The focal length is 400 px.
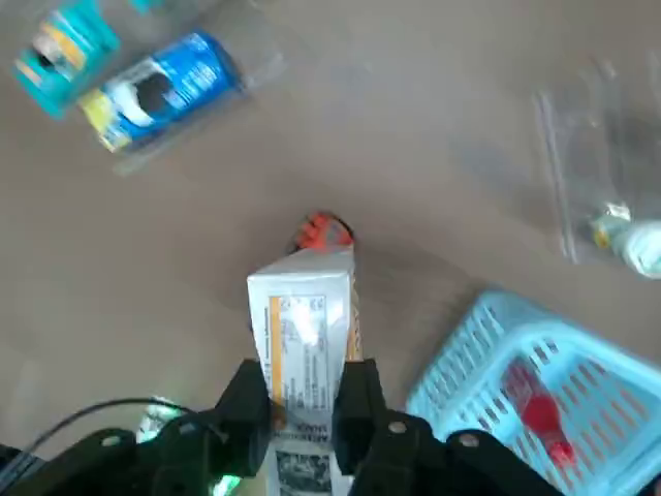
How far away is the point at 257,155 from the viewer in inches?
21.96

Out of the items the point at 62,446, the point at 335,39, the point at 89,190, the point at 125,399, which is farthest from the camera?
the point at 62,446

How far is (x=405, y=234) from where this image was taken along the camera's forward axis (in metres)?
0.571

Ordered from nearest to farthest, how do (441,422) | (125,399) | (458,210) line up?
(441,422) → (458,210) → (125,399)

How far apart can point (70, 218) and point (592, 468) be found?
80.9cm

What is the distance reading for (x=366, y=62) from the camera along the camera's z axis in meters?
0.508

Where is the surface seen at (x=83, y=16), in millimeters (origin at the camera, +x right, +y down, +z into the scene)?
(-258, -244, 409)

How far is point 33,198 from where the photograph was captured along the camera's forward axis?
61.2cm

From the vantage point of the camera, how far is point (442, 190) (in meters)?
0.548

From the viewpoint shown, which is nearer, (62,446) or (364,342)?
(364,342)

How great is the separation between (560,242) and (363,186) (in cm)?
28.6

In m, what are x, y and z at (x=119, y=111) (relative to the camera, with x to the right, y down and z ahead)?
(-0.255, -0.168, 0.472)

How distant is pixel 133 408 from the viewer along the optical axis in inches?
28.43

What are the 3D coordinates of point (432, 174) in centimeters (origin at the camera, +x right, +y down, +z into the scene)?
(13.4, -10.6, 54.2)

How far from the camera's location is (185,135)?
55.9 centimetres

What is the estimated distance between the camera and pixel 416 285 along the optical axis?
59.4 centimetres

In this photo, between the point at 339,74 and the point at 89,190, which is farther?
the point at 89,190

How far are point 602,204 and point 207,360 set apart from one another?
0.642 m

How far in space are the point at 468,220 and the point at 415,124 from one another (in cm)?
15.1

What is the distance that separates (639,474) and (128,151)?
0.763 metres

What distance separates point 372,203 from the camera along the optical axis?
0.563 metres

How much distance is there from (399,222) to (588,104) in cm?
27.8

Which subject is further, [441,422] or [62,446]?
[62,446]
